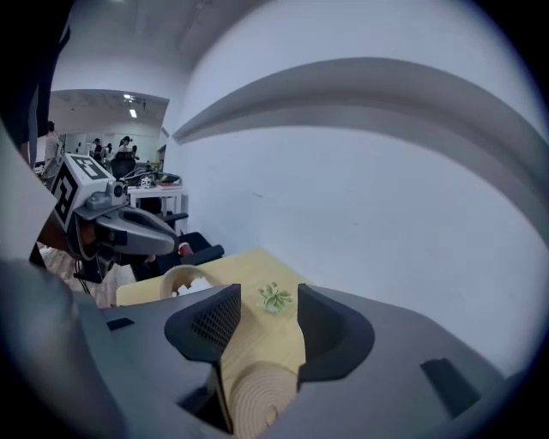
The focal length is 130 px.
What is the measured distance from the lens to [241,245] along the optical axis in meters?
0.779

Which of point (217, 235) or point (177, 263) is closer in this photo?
point (177, 263)

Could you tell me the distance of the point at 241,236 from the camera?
0.771 meters

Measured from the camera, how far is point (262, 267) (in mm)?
519

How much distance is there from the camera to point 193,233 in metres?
1.079

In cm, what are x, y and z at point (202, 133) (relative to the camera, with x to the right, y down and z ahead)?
(-70.6, -86.1, 106.2)

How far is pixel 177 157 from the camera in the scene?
176.6 centimetres

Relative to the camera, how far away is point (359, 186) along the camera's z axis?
1.201 feet

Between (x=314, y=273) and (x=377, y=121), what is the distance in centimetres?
59.9

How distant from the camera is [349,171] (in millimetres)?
381

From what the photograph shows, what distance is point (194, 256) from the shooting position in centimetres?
59.5

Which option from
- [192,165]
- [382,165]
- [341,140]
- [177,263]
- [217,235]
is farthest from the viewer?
[192,165]

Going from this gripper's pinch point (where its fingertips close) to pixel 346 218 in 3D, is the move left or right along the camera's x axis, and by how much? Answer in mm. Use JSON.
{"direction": "right", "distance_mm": 253}

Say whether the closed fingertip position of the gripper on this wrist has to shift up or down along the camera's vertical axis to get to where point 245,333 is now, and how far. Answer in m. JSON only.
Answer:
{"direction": "down", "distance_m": 0.231}

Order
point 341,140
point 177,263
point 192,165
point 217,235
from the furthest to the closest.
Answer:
point 192,165 > point 217,235 > point 177,263 > point 341,140

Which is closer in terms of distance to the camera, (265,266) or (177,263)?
(265,266)

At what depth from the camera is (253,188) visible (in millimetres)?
668

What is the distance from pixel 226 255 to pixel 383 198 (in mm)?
952

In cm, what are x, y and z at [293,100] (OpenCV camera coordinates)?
(9.2, -54.1, 46.5)

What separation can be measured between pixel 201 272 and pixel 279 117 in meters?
0.701

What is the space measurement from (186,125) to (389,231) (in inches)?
72.30

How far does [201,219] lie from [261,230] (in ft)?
2.659

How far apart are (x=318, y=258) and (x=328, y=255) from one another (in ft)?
0.131

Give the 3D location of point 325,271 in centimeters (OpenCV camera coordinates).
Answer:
(19.9, 19.9, 45.9)

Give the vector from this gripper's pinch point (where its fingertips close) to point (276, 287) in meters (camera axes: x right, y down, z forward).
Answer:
(0.016, 0.145, 0.244)

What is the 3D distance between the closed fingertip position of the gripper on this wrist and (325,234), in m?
0.397

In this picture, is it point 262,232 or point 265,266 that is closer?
point 265,266
